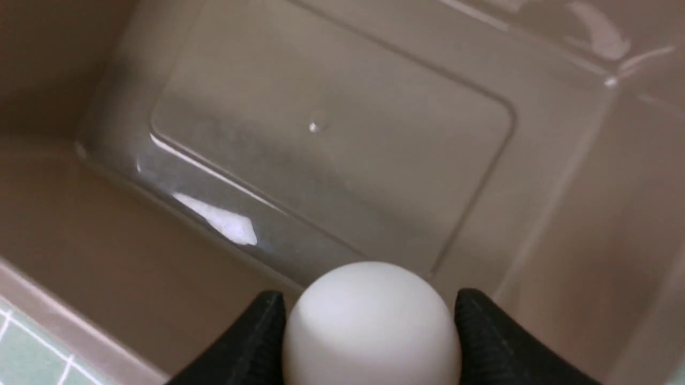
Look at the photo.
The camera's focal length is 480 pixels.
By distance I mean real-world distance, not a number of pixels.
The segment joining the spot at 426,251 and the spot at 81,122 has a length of 22.0 cm.
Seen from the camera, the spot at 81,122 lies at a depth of 29.5 cm.
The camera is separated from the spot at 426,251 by 26.9 cm.
